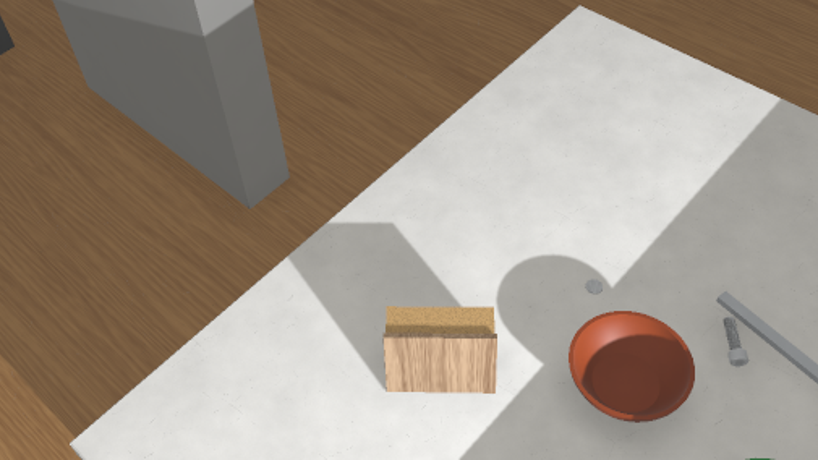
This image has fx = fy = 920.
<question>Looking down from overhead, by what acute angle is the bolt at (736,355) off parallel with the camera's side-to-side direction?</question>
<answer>around 89 deg</answer>
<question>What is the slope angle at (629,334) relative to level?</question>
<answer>around 57 deg</answer>
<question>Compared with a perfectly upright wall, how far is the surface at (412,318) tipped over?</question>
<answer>around 90 deg</answer>
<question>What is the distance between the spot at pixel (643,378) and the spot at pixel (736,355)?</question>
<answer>around 3.8 inches</answer>
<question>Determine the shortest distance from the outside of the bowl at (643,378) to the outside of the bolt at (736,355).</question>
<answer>around 2.3 inches</answer>
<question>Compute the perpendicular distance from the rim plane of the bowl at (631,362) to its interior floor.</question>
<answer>around 1.5 inches</answer>
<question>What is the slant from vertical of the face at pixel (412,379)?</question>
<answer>around 15 deg</answer>
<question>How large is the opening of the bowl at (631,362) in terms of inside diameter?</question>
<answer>around 4.5 inches</answer>
